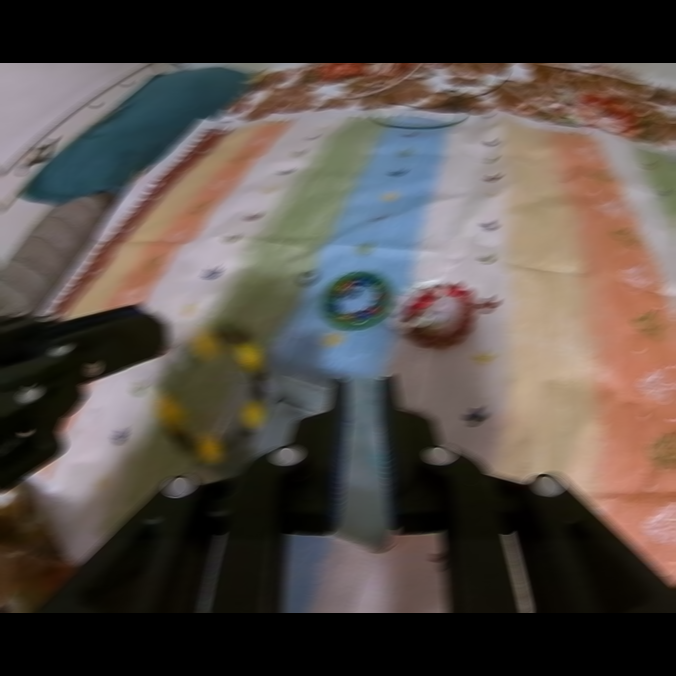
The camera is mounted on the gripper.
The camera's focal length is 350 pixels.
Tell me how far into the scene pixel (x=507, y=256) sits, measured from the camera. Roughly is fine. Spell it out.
thirty-four centimetres
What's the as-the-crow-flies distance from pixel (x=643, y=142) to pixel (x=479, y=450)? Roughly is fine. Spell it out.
seventy-one centimetres
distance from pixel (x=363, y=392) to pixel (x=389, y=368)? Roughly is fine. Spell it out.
three centimetres
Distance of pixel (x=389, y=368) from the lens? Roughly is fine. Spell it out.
thirty centimetres
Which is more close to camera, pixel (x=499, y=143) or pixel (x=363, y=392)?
pixel (x=363, y=392)
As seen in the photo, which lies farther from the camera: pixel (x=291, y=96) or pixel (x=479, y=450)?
pixel (x=291, y=96)
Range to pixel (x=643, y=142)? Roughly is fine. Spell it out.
forty-one centimetres
